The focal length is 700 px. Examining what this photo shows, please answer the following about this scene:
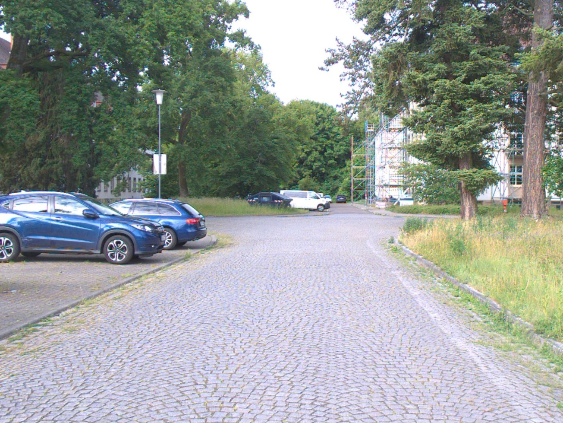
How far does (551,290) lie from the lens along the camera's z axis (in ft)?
31.1

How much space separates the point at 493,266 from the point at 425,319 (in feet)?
11.8

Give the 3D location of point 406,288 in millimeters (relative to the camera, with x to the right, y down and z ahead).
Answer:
(2168, 1278, 11952)

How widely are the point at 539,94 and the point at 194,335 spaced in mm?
22696

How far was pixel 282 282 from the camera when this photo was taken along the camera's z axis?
489 inches

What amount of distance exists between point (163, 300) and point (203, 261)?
6.89 metres

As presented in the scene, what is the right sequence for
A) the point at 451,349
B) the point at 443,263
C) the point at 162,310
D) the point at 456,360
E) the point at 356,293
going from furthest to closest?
the point at 443,263 → the point at 356,293 → the point at 162,310 → the point at 451,349 → the point at 456,360

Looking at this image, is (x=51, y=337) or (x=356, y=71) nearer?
(x=51, y=337)

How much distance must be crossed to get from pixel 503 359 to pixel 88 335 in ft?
14.9

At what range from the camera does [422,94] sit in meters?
27.9

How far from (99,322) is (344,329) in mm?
3093

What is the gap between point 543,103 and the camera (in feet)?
87.9

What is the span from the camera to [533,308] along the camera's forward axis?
28.6 ft

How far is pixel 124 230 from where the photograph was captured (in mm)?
16445

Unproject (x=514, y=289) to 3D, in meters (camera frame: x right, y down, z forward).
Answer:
(3.55, 1.13, 10.38)

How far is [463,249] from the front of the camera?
14.5 meters

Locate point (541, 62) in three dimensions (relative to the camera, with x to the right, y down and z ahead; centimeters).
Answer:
(925, -507, 2413)

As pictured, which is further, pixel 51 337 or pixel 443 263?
pixel 443 263

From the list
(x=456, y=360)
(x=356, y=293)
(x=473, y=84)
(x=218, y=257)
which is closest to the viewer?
(x=456, y=360)

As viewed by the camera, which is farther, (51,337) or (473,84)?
(473,84)

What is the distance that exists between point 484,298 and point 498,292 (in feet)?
1.31

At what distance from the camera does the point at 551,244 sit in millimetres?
15680

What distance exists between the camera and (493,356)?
679cm
